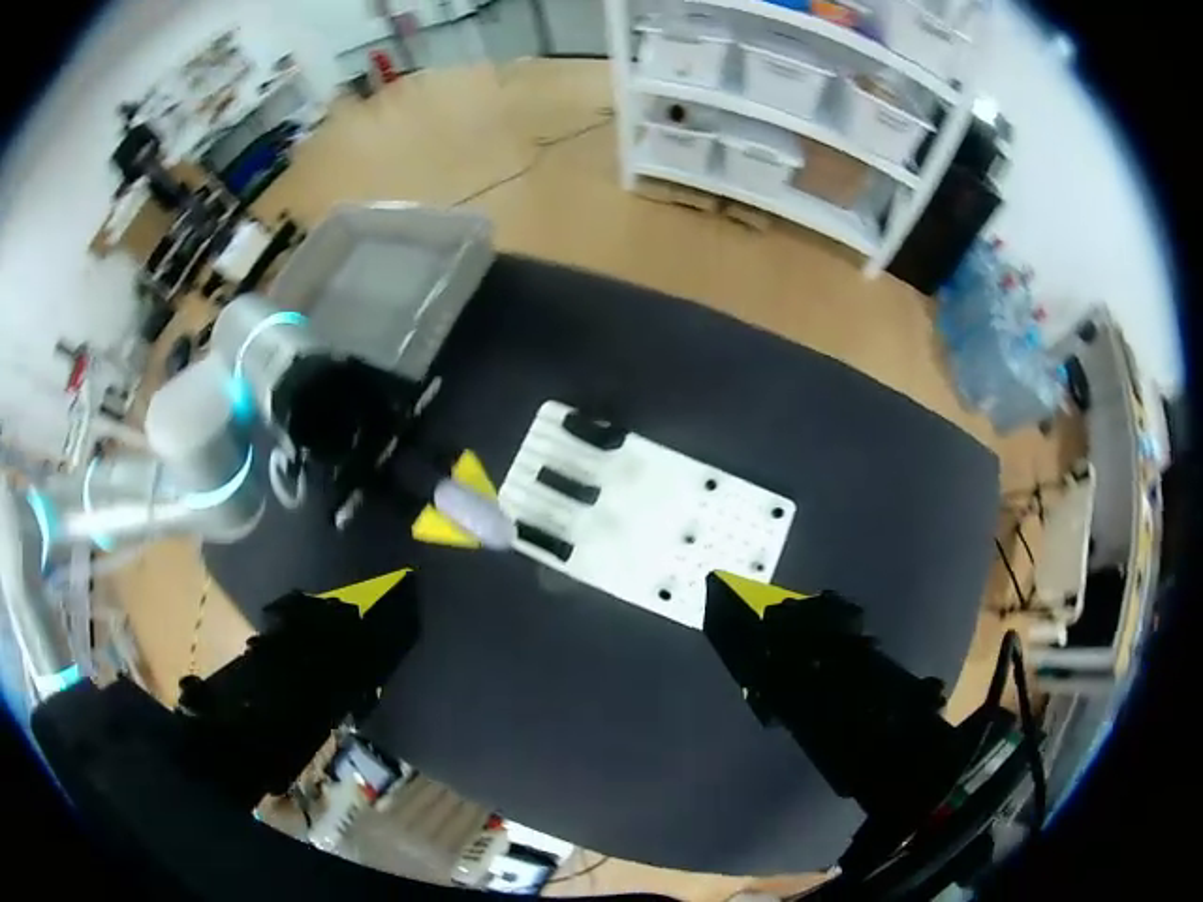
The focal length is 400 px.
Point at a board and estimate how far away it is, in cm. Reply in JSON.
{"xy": [658, 528], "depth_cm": 38.3}
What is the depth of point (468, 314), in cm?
49.1
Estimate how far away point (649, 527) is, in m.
0.385
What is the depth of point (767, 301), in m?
1.299
